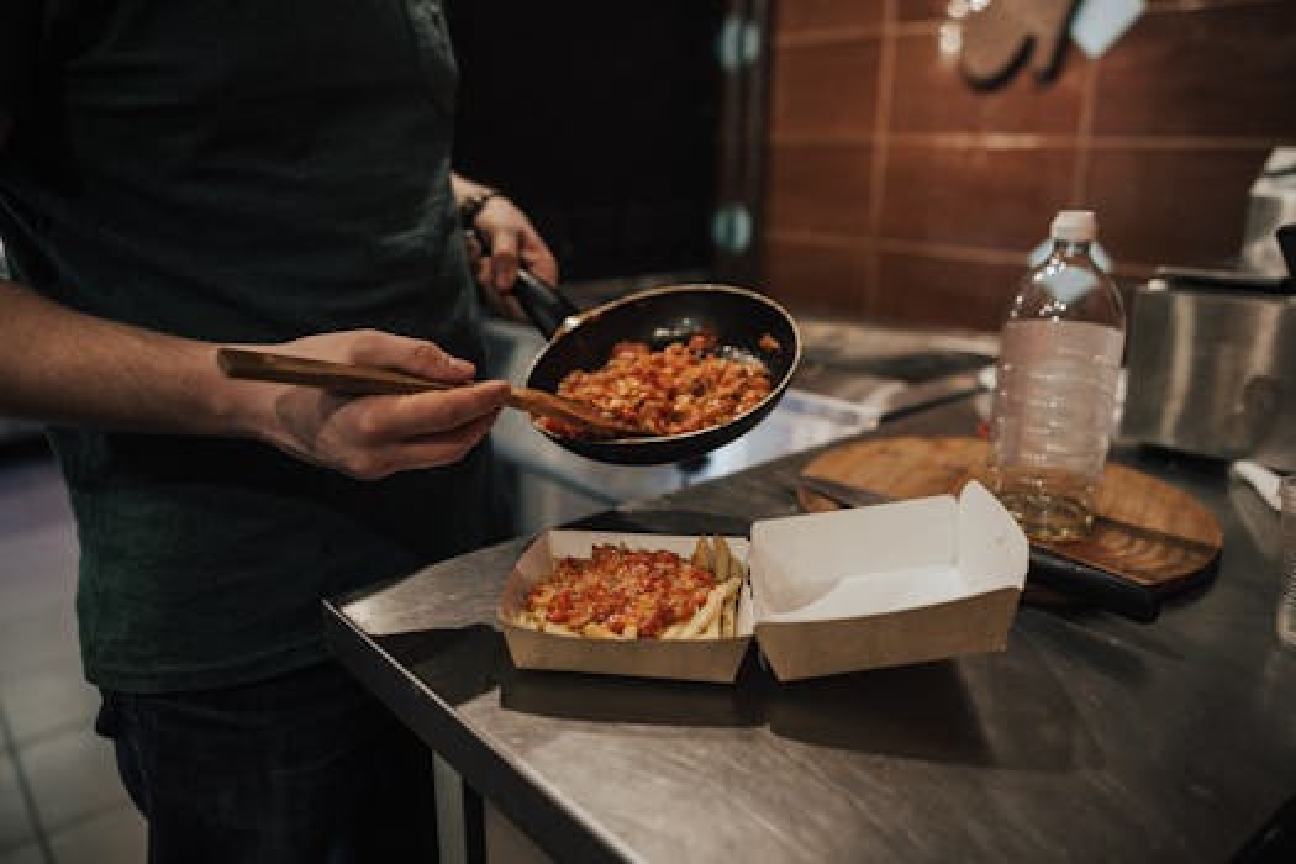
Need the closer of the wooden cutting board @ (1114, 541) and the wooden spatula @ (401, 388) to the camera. The wooden spatula.
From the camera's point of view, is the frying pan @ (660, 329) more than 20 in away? Yes.
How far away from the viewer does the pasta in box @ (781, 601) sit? 73.7 cm.
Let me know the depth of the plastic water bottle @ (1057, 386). 95.7 cm.
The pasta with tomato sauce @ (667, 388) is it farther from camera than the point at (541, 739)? Yes.
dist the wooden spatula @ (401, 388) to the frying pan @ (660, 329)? 30.9 cm.
